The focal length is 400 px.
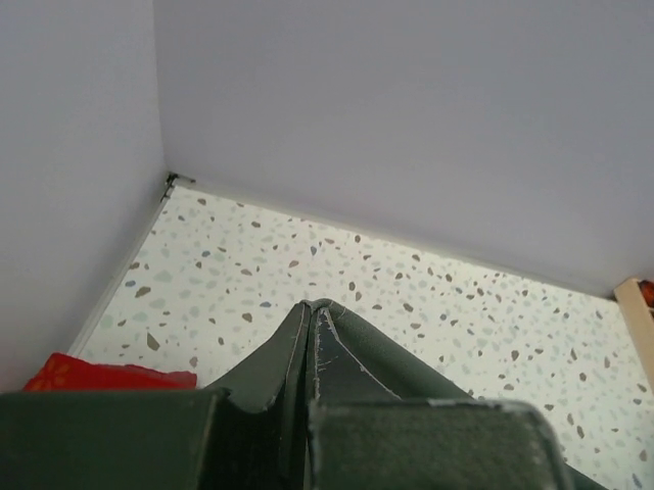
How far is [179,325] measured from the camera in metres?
0.62

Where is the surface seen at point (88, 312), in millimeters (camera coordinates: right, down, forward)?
(-370, 98, 596)

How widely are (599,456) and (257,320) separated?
613 millimetres

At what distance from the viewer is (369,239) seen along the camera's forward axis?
2.722ft

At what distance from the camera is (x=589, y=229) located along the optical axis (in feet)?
2.59

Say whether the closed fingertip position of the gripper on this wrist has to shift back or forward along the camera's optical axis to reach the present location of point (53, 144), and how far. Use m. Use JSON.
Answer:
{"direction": "forward", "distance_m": 0.288}

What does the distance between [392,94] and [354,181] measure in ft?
0.62

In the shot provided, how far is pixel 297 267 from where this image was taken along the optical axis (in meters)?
0.74

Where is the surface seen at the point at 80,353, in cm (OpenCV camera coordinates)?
(-36.0, 15.0, 56.0)

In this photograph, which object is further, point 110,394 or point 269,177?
point 269,177

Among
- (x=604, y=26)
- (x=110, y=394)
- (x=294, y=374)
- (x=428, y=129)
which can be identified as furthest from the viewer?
(x=428, y=129)

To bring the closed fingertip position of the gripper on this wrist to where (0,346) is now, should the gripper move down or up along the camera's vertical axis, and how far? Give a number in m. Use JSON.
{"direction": "down", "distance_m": 0.085}

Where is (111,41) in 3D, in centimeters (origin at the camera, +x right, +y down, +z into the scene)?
(-27.9, -26.1, 49.5)

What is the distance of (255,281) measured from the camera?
0.70 m

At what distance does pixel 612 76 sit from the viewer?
0.57 meters

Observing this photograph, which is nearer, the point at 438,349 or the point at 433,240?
the point at 438,349

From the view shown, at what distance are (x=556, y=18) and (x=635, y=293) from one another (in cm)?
63.8

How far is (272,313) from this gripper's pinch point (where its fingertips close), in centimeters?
53.8

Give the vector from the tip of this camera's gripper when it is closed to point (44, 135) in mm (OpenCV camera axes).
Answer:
(-300, -145, 271)

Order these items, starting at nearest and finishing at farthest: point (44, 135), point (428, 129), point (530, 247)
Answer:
point (44, 135) → point (428, 129) → point (530, 247)

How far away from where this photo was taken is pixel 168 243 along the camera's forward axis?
0.71 metres

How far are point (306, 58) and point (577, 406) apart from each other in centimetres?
75.5

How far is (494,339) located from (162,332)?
0.58 metres

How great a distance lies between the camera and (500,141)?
671 millimetres

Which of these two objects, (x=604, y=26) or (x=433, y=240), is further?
(x=433, y=240)

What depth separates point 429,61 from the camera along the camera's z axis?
589mm

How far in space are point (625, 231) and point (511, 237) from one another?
21.4cm
